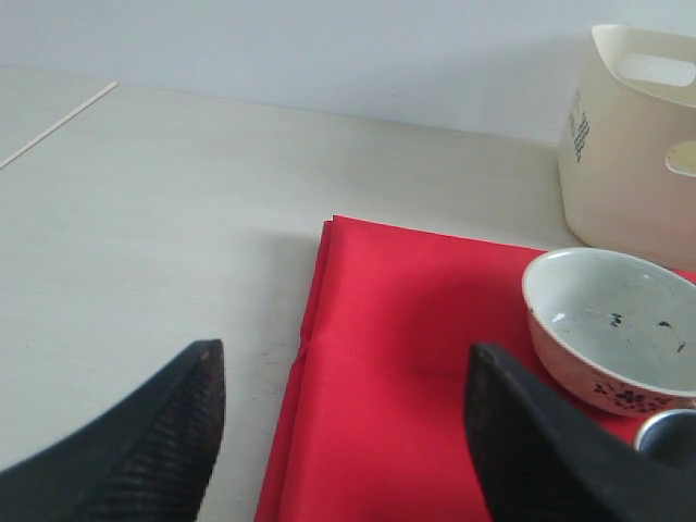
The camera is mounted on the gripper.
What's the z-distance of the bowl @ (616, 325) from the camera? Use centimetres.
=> 37.7
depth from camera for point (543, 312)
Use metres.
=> 0.370
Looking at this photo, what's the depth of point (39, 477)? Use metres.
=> 0.067
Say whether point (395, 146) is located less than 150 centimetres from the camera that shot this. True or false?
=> true
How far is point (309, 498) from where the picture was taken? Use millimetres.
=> 256
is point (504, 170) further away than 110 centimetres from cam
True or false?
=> false
